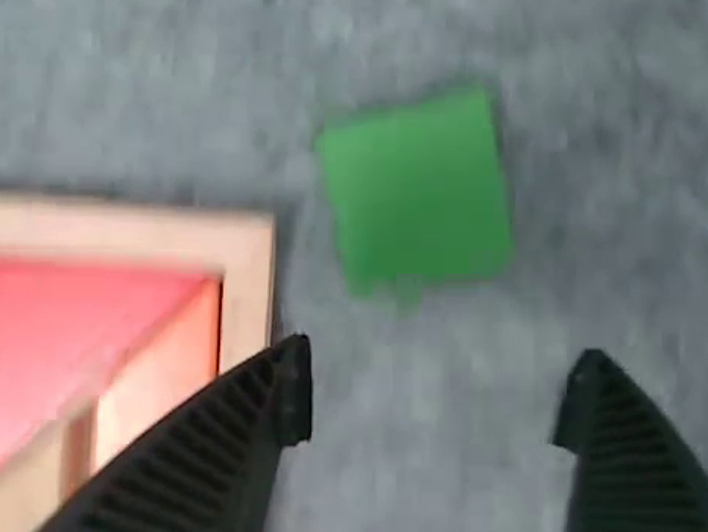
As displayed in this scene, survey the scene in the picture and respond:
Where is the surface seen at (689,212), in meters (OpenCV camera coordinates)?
(0.076, -0.012, 0.155)

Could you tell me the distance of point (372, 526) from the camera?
0.542ft

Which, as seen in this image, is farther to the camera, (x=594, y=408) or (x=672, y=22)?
(x=672, y=22)

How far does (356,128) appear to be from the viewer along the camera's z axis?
14.2cm

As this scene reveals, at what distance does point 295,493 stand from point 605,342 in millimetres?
81

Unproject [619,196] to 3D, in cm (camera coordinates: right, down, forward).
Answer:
(6.0, -1.6, 15.4)

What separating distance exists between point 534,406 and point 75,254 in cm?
10.8

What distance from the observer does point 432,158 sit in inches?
5.62

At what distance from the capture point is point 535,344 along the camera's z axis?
6.25 inches

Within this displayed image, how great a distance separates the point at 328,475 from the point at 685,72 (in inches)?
4.81

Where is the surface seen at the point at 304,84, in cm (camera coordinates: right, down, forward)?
(-1.1, -4.0, 15.0)

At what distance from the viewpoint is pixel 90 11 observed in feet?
0.486

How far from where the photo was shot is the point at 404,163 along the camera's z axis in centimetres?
14.3

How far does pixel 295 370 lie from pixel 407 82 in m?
0.070

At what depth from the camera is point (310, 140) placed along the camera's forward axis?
0.499 ft

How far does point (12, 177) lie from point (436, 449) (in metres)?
0.114

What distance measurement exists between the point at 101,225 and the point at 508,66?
0.094m

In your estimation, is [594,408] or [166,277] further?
[166,277]

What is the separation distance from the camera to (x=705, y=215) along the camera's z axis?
155mm

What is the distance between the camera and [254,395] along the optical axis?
0.114m

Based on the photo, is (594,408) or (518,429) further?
(518,429)
